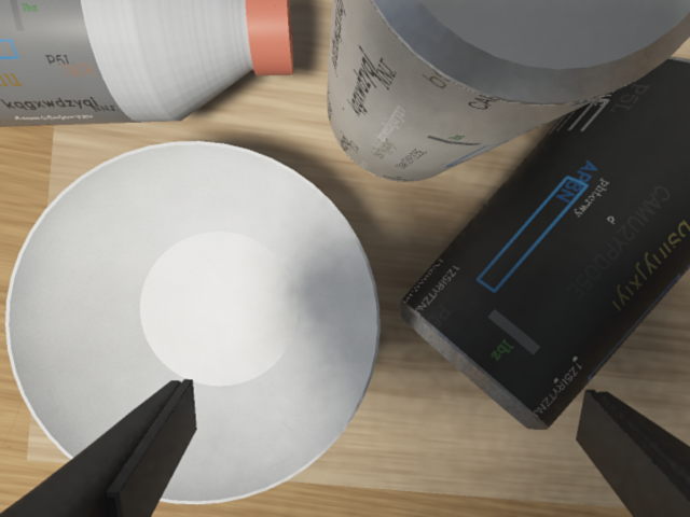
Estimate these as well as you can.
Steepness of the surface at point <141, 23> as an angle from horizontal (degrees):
36
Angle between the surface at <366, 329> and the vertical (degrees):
30
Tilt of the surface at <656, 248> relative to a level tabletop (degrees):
10
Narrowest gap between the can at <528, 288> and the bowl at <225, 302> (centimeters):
0.9
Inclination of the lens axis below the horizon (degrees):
85
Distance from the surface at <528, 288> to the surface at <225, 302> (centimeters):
11.7
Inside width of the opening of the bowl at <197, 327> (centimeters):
12.3
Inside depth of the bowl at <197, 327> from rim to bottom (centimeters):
3.4
